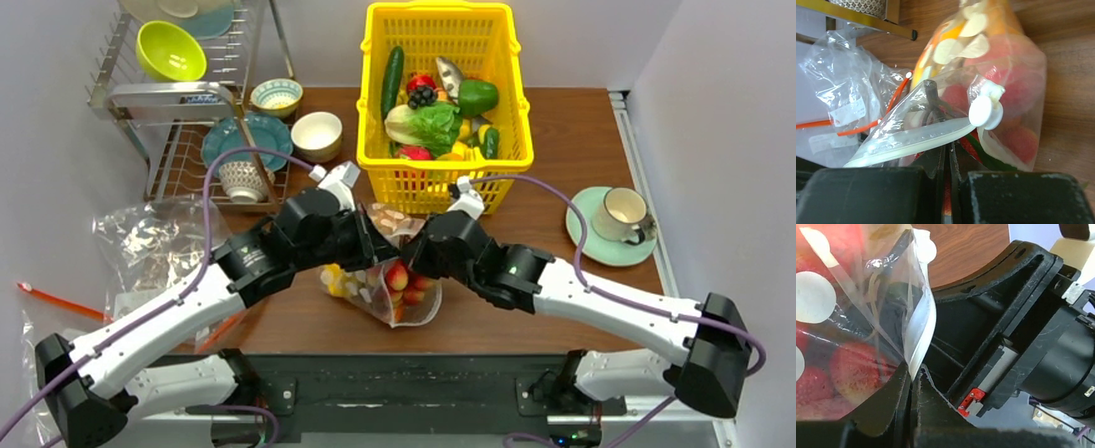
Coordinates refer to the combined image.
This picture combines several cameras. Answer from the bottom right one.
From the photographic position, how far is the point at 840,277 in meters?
0.160

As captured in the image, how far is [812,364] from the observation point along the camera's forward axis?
6.06 inches

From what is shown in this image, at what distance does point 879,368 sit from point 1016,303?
0.273 feet

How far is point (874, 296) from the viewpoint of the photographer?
158 millimetres

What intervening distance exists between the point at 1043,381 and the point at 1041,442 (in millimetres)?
134

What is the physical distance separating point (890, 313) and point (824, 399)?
61mm

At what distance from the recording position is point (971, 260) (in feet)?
1.828

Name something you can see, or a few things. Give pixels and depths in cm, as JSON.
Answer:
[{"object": "food", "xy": [849, 371], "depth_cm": 15.7}]

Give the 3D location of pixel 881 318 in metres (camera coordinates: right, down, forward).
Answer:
(-0.037, -0.010, 0.157)

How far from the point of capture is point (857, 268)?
16.1 cm

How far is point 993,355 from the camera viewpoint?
147mm

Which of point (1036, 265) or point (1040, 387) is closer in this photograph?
point (1036, 265)

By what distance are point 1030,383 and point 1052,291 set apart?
5.6 cm

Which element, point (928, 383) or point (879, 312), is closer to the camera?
point (928, 383)

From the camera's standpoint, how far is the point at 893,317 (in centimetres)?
15.3

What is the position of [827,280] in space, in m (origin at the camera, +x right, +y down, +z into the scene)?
(-0.071, -0.033, 0.159)

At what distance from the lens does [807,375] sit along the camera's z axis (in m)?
0.153

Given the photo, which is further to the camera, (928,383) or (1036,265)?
(1036,265)
